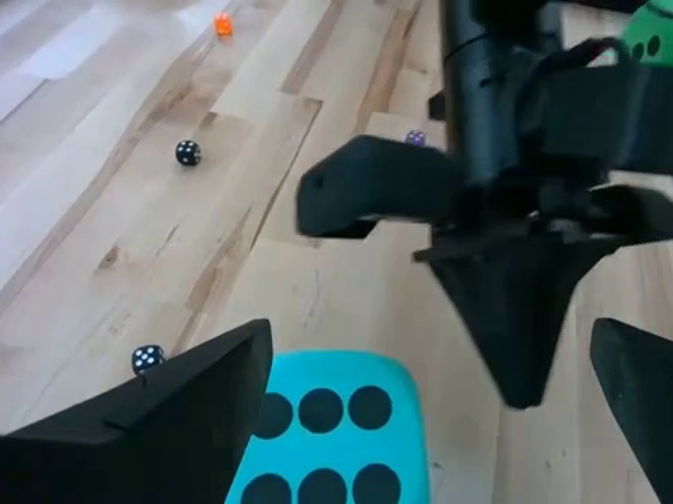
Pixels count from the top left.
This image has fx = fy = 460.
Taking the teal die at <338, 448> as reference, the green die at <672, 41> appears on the right side in the photo.
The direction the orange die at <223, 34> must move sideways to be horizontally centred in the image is right.
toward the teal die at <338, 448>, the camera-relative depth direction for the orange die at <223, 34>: closer
